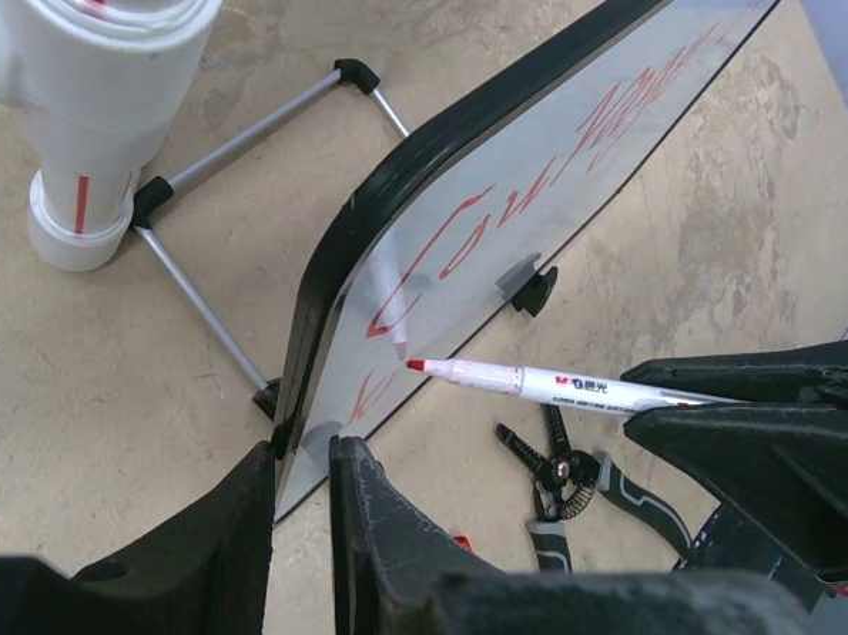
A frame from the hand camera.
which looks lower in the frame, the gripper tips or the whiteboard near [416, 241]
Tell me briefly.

The gripper tips are lower in the frame.

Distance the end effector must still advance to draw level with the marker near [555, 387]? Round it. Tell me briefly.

3 centimetres along the approach axis.

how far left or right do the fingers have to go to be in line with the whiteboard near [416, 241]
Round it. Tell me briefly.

2 centimetres to the right, roughly.

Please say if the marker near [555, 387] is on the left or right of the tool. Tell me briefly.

Easy: right.

